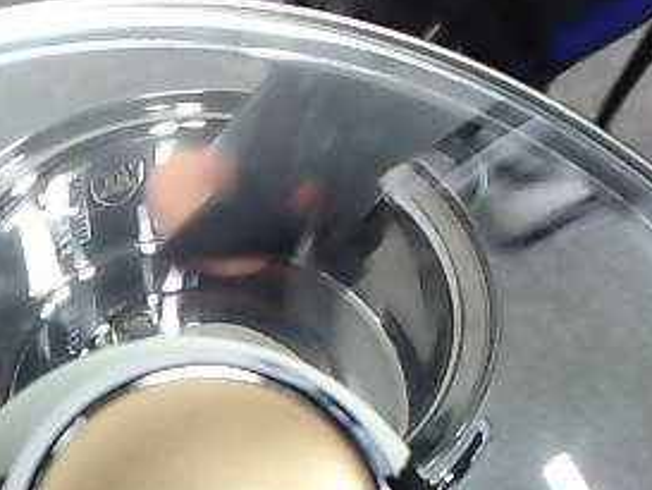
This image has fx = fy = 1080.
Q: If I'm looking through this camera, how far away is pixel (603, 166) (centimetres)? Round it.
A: Close to 20 centimetres.
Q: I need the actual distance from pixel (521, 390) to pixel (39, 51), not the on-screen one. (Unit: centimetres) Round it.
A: About 43 centimetres.
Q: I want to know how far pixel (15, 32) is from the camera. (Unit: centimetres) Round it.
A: About 18 centimetres from the camera.
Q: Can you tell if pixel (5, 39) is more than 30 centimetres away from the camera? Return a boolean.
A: False
